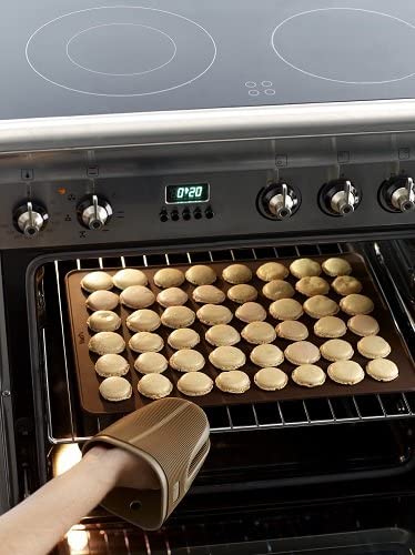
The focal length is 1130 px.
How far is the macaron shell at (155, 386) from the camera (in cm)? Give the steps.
Edges: (137, 386), (173, 386)
Physical size ≈ 6.9 cm
Apparent size = 173 − 137 = 36 px
Distance = focal length × physical size ÷ apparent size = 1130 × 6.9 ÷ 36 = 216.6 cm
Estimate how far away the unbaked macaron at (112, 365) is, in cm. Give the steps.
Edges: (94, 365), (129, 365)
Physical size ≈ 6.8 cm
Apparent size = 129 − 94 = 35 px
Distance = focal length × physical size ÷ apparent size = 1130 × 6.8 ÷ 35 = 219.5 cm
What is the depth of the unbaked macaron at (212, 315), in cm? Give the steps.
Edges: (196, 317), (231, 312)
Physical size ≈ 7.3 cm
Apparent size = √((231 − 196)² + (317 − 312)²) = 35 px
Distance = focal length × physical size ÷ apparent size = 1130 × 7.3 ÷ 35 = 235.7 cm
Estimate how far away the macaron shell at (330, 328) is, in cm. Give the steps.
Edges: (313, 328), (347, 328)
Physical size ≈ 6.9 cm
Apparent size = 347 − 313 = 34 px
Distance = focal length × physical size ÷ apparent size = 1130 × 6.9 ÷ 34 = 229.3 cm
